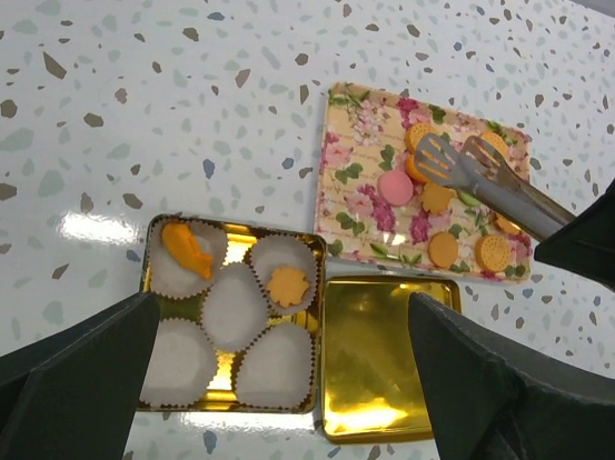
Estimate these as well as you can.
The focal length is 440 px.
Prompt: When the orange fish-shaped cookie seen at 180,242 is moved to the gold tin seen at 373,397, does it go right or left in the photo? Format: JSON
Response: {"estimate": "right"}

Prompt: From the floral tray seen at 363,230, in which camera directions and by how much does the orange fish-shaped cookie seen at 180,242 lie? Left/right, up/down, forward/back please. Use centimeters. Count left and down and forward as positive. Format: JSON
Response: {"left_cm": 18, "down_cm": 1, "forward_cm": -9}

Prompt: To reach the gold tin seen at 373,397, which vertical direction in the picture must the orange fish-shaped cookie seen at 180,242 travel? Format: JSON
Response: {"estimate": "down"}

